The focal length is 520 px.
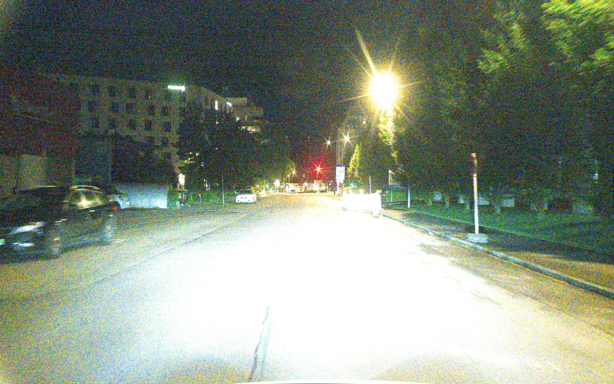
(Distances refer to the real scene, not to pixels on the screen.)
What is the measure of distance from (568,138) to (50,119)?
26866 mm

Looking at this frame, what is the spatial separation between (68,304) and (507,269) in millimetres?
7811

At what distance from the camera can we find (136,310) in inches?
248

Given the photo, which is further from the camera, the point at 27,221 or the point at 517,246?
the point at 517,246

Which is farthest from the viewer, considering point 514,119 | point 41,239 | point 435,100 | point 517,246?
point 435,100

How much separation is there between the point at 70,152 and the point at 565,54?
1152 inches

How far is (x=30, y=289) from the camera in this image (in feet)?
24.6

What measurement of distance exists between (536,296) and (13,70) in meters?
26.8

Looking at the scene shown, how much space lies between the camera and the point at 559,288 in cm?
839

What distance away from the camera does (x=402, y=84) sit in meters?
29.0

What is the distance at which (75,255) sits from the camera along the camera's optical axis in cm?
1114

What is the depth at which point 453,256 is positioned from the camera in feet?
39.5

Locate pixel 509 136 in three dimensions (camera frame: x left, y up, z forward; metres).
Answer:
(-6.22, 1.58, 16.25)

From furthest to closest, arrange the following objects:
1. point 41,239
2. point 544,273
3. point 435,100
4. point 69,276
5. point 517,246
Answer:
point 435,100, point 517,246, point 41,239, point 544,273, point 69,276

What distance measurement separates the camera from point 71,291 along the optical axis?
7490 millimetres

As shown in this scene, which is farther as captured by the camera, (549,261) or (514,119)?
(514,119)

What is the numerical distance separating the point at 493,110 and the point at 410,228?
5.66 meters

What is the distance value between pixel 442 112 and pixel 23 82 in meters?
21.2

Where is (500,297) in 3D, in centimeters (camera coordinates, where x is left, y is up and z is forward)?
(-277, -151, 757)

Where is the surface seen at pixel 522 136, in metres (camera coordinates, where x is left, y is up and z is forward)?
(-6.36, 1.52, 15.64)

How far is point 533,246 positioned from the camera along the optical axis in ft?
43.1

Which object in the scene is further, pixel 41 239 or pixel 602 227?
pixel 602 227

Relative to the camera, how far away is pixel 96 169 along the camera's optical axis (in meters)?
38.7
